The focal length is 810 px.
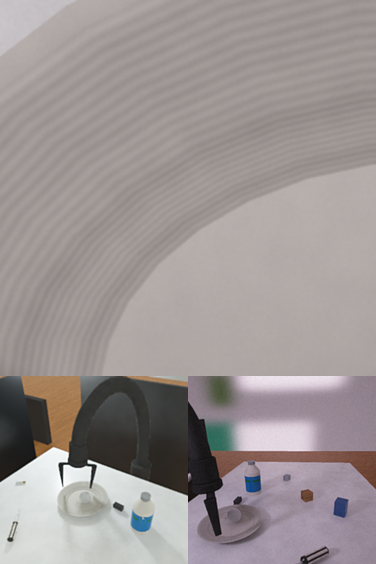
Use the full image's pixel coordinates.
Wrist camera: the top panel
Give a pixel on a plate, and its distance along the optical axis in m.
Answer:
(305, 224), 0.123 m

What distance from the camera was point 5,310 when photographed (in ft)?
0.419

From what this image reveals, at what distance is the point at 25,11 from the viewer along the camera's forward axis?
0.370 feet

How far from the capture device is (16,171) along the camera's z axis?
0.110 m

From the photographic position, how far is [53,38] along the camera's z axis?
0.096 meters

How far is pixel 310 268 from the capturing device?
12.7 cm

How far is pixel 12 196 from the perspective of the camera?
11.3 cm
